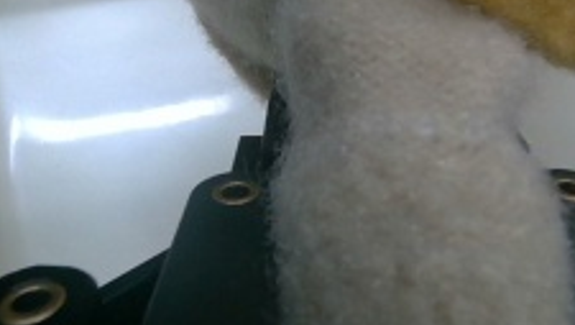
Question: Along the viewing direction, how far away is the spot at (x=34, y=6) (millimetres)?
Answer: Around 241 millimetres.

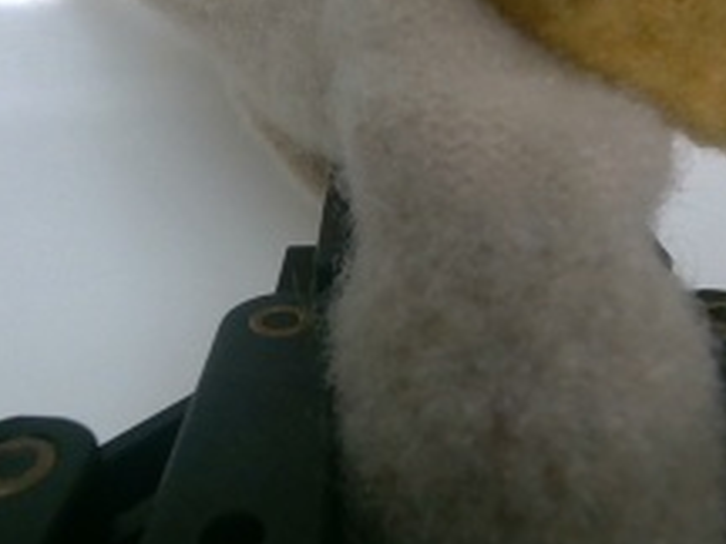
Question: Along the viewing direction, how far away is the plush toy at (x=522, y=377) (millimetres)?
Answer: Around 62 millimetres.

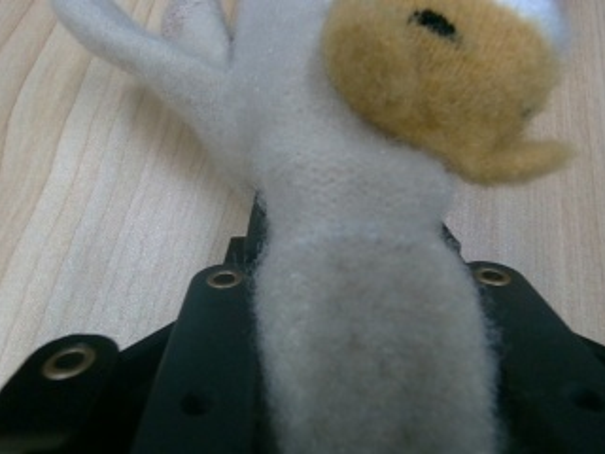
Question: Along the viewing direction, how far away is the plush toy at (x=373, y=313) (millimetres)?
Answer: Around 63 millimetres.

